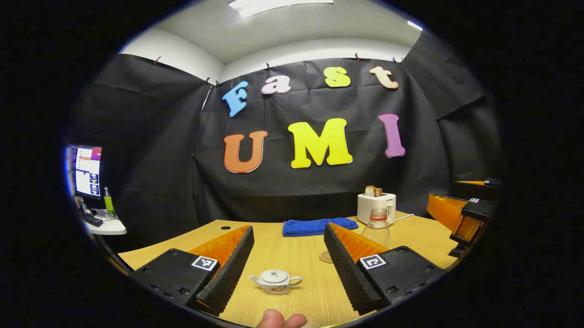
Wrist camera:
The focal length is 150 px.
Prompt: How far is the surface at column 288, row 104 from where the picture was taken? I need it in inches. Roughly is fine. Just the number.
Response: 35

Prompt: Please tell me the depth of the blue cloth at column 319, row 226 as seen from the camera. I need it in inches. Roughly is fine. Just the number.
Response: 23

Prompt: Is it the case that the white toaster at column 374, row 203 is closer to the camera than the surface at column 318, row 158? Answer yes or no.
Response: yes

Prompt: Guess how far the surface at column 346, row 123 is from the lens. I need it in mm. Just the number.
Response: 784

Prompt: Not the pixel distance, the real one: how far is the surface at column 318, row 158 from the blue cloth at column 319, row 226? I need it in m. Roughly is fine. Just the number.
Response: 0.40

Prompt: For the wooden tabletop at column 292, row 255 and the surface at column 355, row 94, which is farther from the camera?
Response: surface at column 355, row 94

